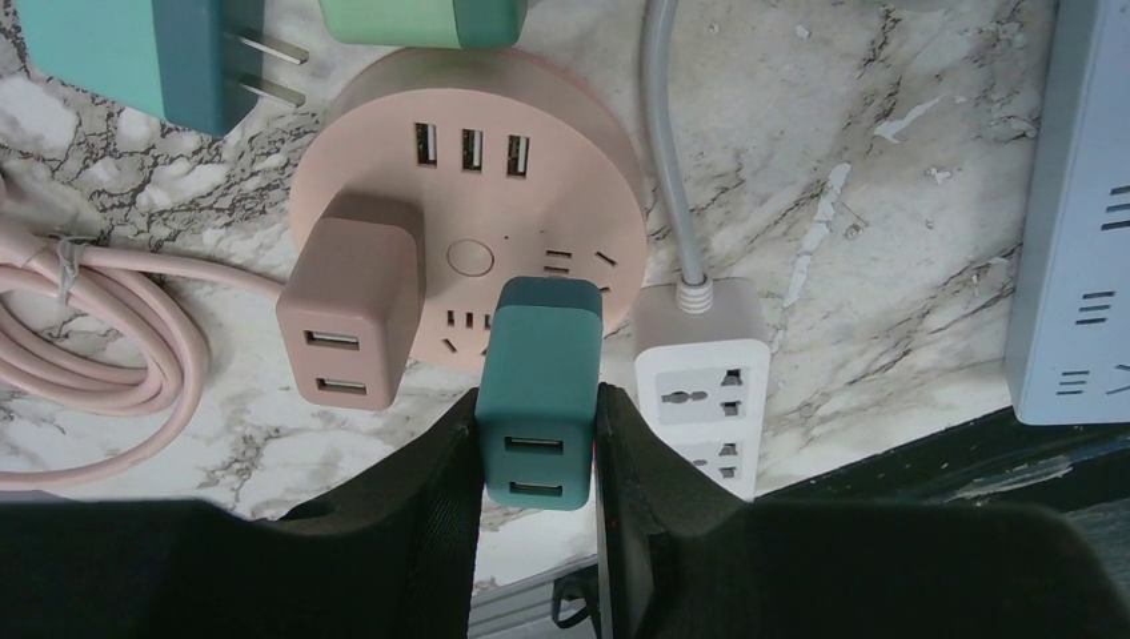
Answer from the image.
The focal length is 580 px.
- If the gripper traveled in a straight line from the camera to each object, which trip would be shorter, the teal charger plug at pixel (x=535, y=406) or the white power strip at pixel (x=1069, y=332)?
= the teal charger plug
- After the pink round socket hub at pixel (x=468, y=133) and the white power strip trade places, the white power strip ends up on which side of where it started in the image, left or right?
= left
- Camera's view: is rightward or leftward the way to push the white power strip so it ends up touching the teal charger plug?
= leftward
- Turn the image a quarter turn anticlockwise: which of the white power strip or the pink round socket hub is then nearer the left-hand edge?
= the pink round socket hub
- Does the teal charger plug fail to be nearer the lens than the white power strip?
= no
